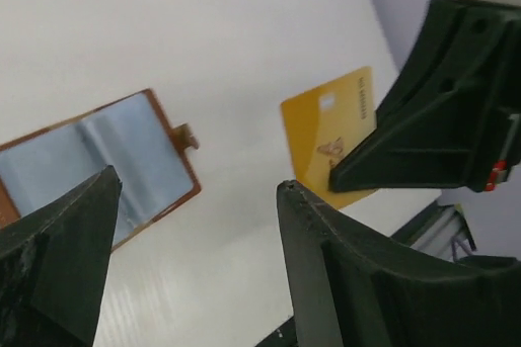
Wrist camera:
In this image, would the card holder at pixel <19, 175> be right or left of the gold card at pixel <328, 118>? Answer: left
in the picture, is the gold card at pixel <328, 118> down or up relative to the card holder at pixel <19, 175>? Answer: up
Moving the gripper 4.9 in ahead, are its fingertips carried past the card holder at pixel <19, 175>? True or false? Answer: True
